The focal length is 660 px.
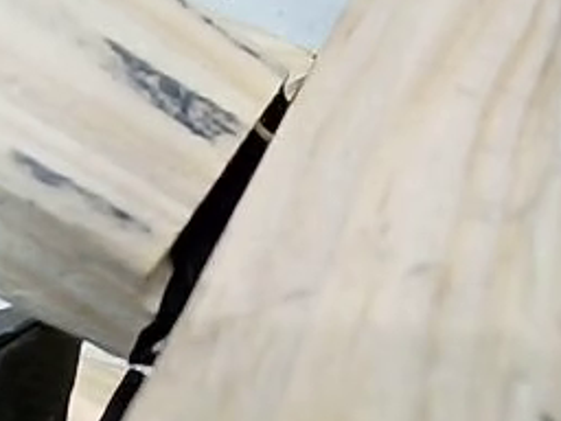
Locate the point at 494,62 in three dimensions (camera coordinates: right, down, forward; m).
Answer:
(0.023, -0.016, 0.076)

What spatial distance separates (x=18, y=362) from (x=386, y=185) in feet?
0.139

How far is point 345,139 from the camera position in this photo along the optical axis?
0.213ft

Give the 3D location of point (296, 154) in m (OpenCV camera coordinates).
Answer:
(0.001, -0.005, 0.062)

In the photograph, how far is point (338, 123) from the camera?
0.066 metres

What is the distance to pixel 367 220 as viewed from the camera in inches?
2.35

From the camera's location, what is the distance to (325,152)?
0.063 metres

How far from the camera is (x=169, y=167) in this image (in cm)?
6.1

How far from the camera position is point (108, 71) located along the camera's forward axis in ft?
0.208

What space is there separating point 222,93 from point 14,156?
0.021 meters

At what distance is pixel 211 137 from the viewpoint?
0.210 ft

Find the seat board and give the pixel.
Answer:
(384,275)

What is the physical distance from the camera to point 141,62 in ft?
0.214

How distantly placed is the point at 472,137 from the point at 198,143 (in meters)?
0.027

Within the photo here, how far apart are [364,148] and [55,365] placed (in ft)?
0.146
